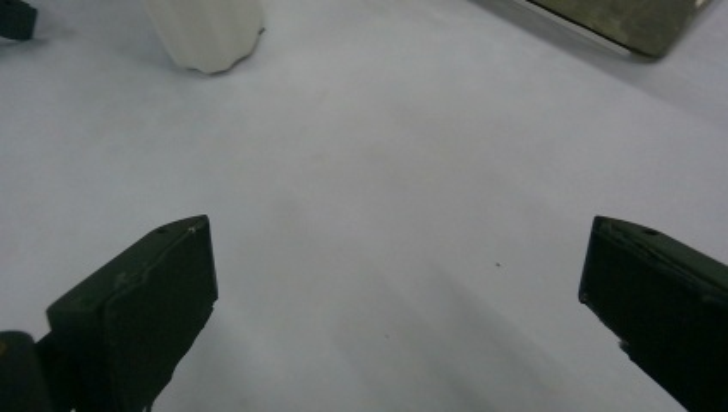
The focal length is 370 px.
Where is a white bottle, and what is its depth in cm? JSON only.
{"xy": [208, 30], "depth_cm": 17.5}
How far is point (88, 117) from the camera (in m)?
0.184
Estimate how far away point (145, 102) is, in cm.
18.8
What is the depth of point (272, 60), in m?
0.199
